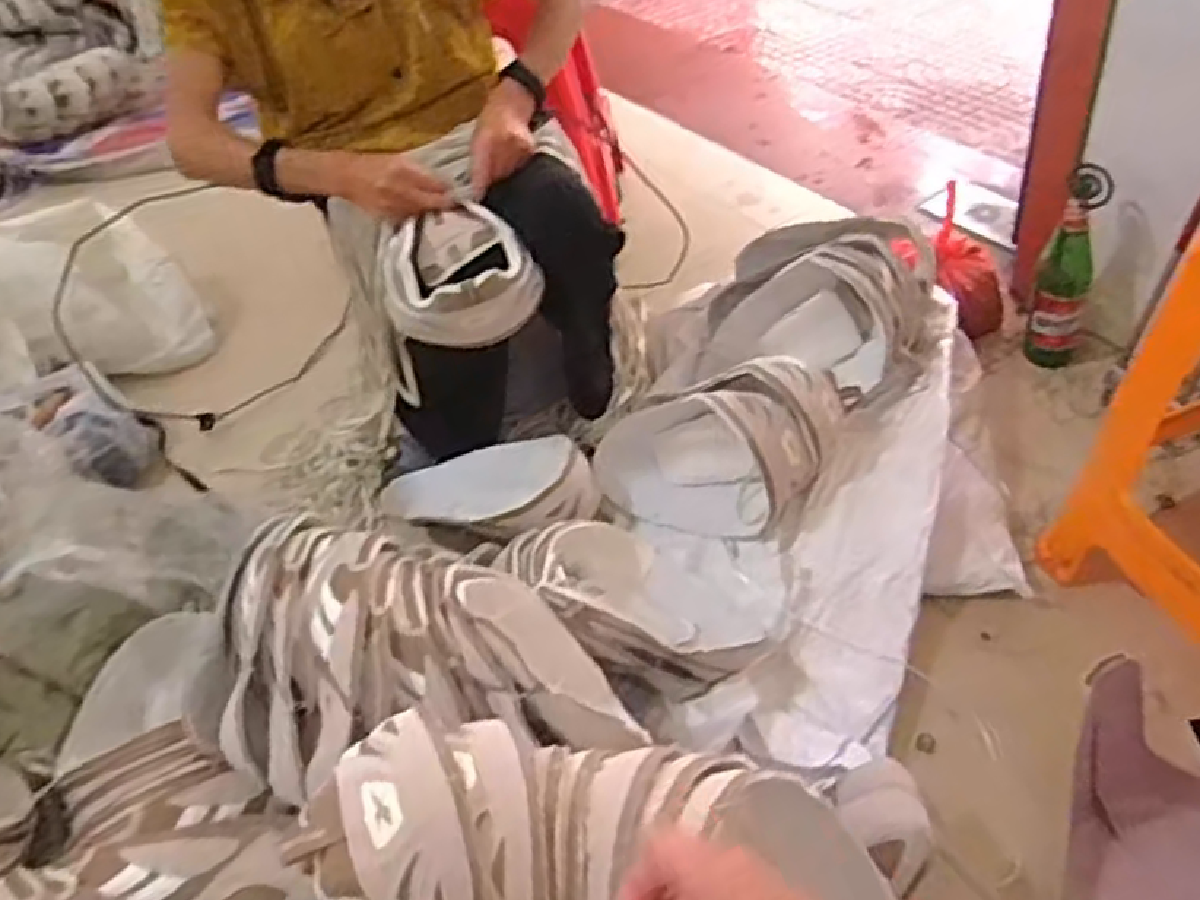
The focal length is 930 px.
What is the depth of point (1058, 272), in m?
1.260
